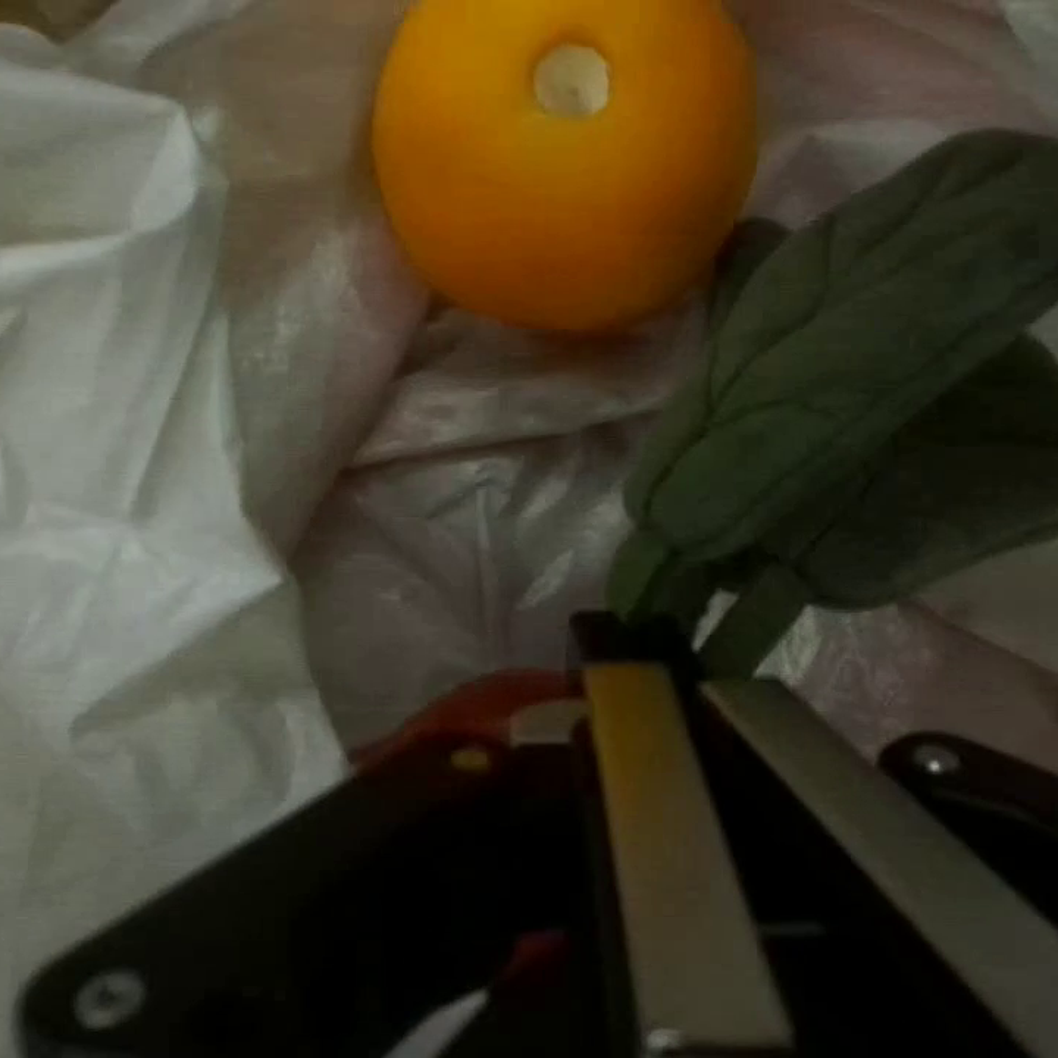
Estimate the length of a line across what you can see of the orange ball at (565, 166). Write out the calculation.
Actual size ~ 7.3 cm
Endpoints: (375, 166), (754, 166)
Size in pixels = 754 - 375 = 379 px
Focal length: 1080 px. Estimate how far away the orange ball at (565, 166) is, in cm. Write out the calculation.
Depth = focal length * actual size / size in pixels = 1080 * 7.3 / 379 = 20.8 cm
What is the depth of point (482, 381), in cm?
23.4
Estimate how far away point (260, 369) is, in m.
0.221
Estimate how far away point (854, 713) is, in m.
0.225
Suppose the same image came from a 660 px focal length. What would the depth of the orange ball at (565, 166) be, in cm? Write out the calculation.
Depth = focal length * actual size / size in pixels = 660 * 7.3 / 379 = 12.7 cm
